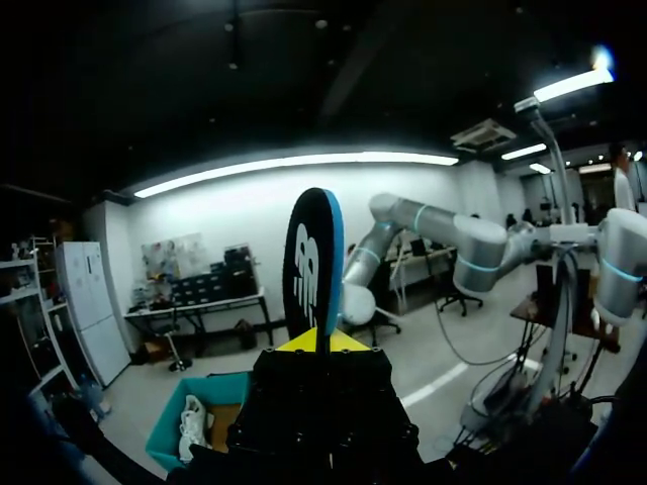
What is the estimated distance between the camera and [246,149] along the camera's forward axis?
8.920 ft

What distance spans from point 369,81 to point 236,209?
8.781 feet

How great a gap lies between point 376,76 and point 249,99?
5.589 ft

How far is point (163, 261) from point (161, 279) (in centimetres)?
29.3

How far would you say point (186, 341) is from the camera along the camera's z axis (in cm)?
281.5

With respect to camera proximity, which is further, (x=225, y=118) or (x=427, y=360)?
(x=225, y=118)

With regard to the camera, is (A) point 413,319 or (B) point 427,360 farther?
(A) point 413,319

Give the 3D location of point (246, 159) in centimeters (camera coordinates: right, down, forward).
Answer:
(-109.8, -125.0, 268.3)

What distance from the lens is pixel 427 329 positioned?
226.9cm

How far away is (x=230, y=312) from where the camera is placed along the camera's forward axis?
118.35 inches

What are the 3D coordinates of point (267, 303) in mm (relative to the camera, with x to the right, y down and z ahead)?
(-860, 845, 3086)

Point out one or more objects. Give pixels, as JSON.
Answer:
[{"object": "insole", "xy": [312, 257]}]

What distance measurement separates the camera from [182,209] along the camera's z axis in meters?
2.811

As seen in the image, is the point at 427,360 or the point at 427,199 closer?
the point at 427,360

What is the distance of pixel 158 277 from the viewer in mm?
2624

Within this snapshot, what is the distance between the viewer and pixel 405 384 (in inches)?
57.42

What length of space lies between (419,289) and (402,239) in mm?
1027

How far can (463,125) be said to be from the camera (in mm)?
2802
